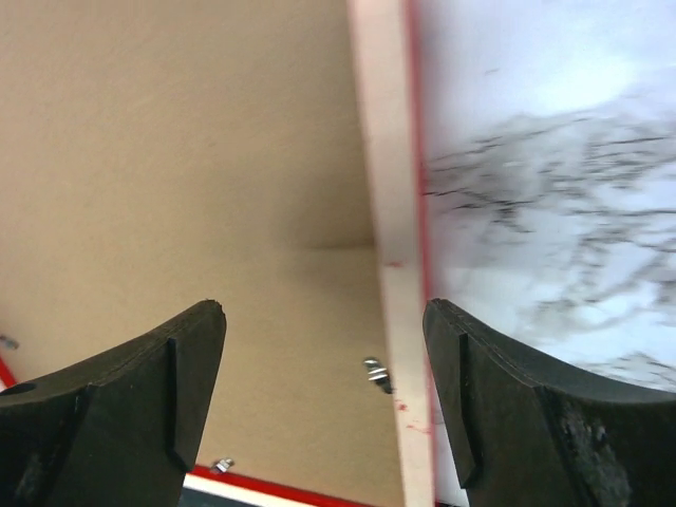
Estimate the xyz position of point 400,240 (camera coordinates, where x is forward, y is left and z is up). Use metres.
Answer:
(0.159, -0.023, 0.006)

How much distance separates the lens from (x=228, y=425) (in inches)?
10.76

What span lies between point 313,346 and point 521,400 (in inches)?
5.99

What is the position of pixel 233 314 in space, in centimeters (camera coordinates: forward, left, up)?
(22.3, 5.7, -3.1)

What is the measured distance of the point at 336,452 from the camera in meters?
0.25

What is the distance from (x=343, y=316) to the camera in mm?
201

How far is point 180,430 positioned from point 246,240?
0.340 feet

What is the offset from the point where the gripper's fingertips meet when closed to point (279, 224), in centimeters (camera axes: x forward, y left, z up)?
(3.8, 2.2, 3.4)

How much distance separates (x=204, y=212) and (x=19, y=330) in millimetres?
213

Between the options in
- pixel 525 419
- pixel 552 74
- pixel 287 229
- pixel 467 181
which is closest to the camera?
pixel 525 419

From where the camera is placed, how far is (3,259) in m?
0.26

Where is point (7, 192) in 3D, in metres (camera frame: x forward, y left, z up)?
(0.233, 0.189, 0.036)

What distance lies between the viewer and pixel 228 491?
0.980 ft

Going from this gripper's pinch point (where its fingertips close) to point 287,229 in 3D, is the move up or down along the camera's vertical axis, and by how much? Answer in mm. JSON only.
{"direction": "up", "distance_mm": 31}

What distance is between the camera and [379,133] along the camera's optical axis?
0.477 feet

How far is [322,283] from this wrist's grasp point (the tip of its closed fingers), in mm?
47

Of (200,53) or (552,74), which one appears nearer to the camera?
(552,74)

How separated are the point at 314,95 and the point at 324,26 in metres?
0.02

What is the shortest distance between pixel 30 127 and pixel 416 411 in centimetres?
23.5

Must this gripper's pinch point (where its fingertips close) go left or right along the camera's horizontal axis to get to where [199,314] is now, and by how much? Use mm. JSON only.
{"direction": "left", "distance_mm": 37}

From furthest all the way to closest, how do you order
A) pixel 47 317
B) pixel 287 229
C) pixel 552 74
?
pixel 47 317 > pixel 287 229 > pixel 552 74

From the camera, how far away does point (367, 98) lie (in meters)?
0.14

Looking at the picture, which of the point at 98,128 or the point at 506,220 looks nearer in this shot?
the point at 506,220

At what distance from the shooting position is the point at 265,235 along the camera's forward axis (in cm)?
19.2

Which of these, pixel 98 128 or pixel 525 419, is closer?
pixel 525 419

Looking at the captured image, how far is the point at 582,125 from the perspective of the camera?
132 millimetres

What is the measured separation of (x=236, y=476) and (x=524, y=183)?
0.917ft
